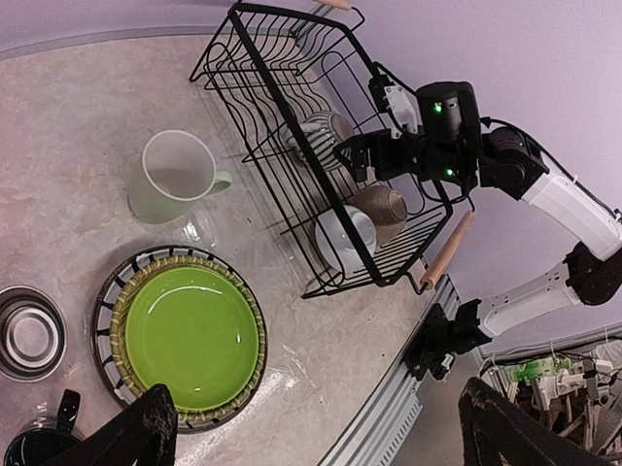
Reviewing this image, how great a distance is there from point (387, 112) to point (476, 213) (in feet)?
1.349

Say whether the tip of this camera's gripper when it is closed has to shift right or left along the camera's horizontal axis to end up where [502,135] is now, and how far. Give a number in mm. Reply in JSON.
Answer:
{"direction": "right", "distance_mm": 221}

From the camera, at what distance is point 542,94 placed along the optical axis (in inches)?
20.99

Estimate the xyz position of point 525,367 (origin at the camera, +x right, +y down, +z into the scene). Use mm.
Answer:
(668, 419, 877)

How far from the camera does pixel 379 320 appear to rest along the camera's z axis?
0.602 metres

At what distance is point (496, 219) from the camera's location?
0.704 m

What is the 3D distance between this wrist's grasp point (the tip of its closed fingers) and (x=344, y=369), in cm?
44.8

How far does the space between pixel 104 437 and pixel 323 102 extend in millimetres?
742

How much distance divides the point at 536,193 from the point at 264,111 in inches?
17.98

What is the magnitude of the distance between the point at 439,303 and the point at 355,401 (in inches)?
14.13

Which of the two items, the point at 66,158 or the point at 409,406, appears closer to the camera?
the point at 66,158

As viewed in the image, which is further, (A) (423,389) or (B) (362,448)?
(A) (423,389)

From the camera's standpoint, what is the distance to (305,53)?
74.6 centimetres

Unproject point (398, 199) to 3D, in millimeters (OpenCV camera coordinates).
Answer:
(159, -63, 615)

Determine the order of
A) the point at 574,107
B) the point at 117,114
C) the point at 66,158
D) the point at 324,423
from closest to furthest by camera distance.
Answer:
the point at 66,158, the point at 117,114, the point at 324,423, the point at 574,107

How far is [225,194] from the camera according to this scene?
0.472m

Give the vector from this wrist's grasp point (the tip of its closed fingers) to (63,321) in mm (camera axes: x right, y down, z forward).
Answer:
(-207, 22, 133)

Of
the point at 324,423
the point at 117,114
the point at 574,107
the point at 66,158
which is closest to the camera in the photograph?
the point at 66,158

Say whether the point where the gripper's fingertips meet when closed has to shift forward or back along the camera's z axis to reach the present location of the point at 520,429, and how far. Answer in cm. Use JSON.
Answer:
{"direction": "back", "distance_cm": 3.4}

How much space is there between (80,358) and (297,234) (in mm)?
360

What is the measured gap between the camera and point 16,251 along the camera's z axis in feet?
0.863

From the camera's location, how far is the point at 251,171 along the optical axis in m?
0.517

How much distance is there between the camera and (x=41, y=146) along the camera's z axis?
1.009 feet

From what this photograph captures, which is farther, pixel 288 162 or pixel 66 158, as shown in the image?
pixel 288 162

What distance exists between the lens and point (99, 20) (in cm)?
38.8

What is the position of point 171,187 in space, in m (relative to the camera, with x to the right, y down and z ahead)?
(-0.172, -0.056, 0.396)

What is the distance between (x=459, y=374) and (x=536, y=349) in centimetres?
23.0
